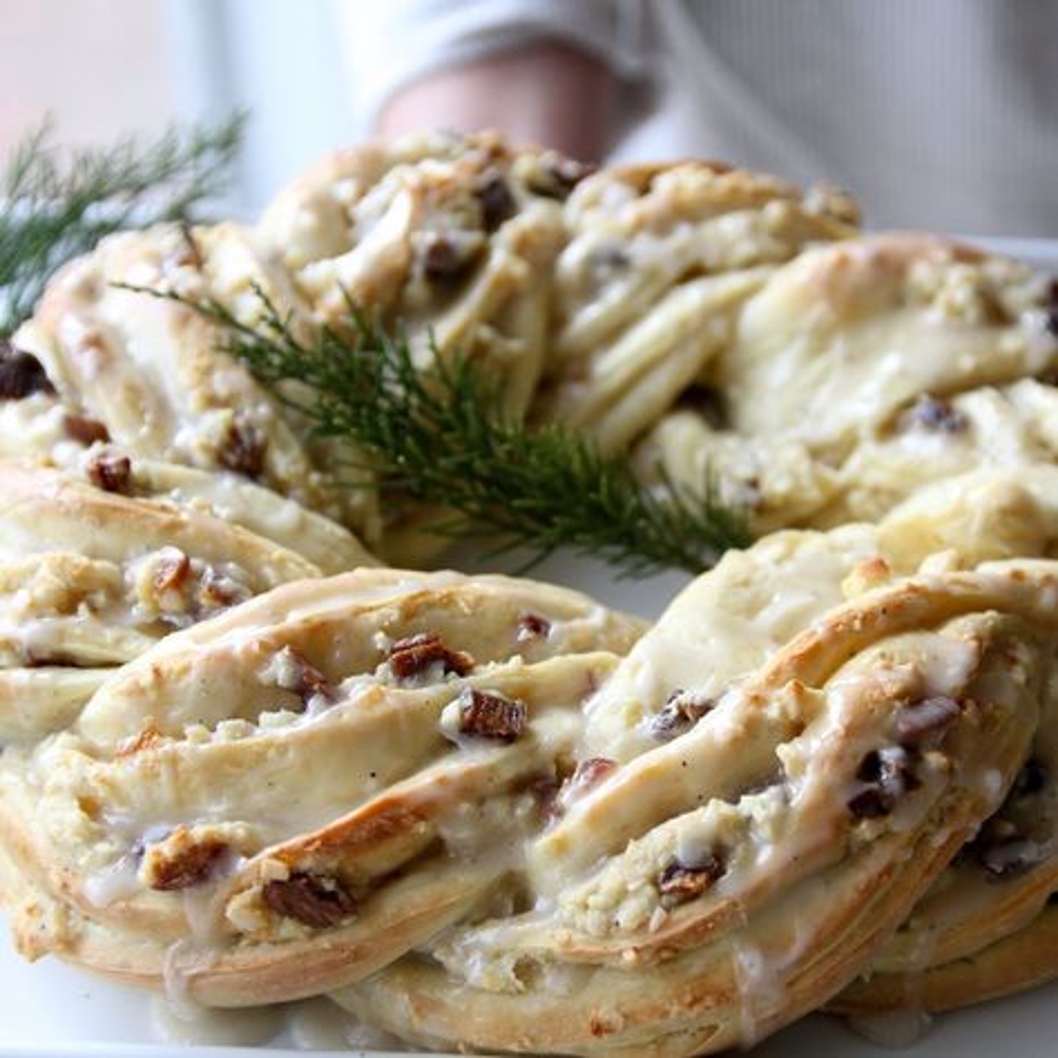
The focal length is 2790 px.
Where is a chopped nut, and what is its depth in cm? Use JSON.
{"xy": [311, 900], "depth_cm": 49.7}
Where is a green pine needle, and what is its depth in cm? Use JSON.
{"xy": [478, 449], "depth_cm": 60.4}
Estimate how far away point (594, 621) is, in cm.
55.4
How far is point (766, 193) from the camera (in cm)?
65.0
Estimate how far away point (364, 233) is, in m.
0.641
